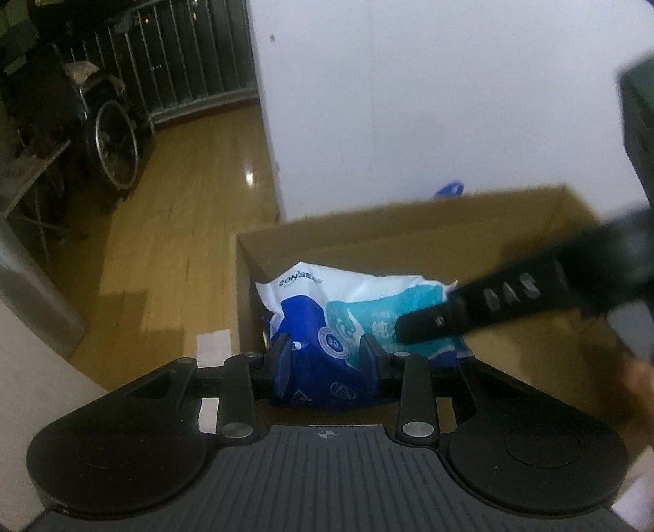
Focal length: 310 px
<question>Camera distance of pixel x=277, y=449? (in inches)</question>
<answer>The depth is 2.4 in.</answer>
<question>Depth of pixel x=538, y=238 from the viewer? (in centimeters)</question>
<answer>Looks like 26.0 cm.</answer>
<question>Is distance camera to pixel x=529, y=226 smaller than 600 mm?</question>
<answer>Yes</answer>
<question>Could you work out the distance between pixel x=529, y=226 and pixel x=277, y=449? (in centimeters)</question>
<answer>It comes to 28.4 cm.</answer>
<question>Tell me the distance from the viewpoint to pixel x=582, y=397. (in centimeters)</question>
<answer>I'd estimate 20.5 cm.</answer>
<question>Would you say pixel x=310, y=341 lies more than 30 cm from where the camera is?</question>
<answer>No</answer>
